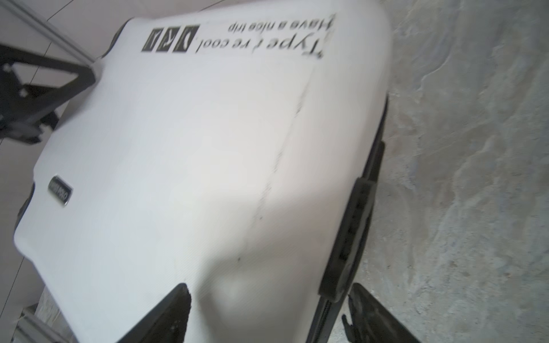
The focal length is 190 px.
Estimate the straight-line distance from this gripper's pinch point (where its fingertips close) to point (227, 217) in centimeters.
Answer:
4.0

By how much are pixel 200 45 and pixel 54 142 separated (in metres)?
0.216

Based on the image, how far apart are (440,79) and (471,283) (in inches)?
10.03

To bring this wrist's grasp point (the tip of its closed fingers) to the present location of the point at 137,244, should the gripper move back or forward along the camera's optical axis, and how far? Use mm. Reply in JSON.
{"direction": "forward", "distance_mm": 34}

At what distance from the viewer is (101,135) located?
0.609 ft

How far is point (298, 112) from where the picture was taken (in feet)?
0.341

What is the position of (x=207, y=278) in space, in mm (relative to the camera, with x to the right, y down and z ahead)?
(-31, 47, 103)

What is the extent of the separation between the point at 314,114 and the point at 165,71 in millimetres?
144

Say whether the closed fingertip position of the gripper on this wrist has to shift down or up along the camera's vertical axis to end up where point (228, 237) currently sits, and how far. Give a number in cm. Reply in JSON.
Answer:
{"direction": "up", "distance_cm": 2.4}

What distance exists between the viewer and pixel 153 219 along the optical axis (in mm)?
128

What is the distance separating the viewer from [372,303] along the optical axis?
0.242 ft

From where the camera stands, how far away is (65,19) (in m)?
0.543

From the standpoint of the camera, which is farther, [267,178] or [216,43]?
[216,43]

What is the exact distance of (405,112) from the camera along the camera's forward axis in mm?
284

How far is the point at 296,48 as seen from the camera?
11.6cm

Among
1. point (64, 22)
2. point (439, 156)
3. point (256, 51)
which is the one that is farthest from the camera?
point (64, 22)

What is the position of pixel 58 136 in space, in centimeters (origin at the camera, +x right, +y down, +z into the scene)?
(-24.3, -5.4, 22.7)

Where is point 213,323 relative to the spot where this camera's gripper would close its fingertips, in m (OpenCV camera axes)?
(-0.024, 0.015, 0.003)

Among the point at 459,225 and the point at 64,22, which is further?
the point at 64,22

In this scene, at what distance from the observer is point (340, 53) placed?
4.11 inches

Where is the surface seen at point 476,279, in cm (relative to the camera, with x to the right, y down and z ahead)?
(23.4, 9.7, 21.1)

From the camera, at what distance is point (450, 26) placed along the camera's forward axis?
291 mm

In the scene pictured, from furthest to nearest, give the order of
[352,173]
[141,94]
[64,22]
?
[64,22]
[141,94]
[352,173]

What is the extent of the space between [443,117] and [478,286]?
0.197 metres

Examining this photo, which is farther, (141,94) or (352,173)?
(141,94)

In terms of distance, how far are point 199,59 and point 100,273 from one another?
6.59 inches

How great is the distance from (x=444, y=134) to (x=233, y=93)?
0.963 ft
